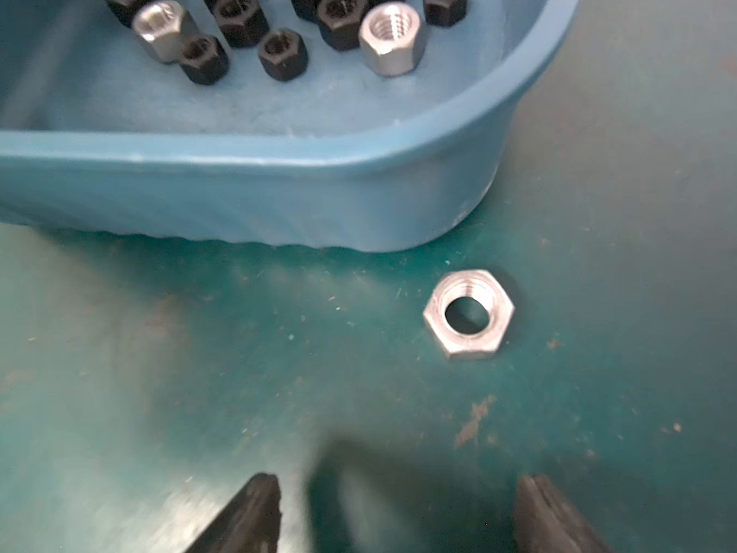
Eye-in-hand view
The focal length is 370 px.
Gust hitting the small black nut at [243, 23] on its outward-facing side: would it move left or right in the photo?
Right.

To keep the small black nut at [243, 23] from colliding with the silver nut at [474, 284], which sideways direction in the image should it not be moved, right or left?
Right.

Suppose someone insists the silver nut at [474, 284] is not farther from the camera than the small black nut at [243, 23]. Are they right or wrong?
Right.

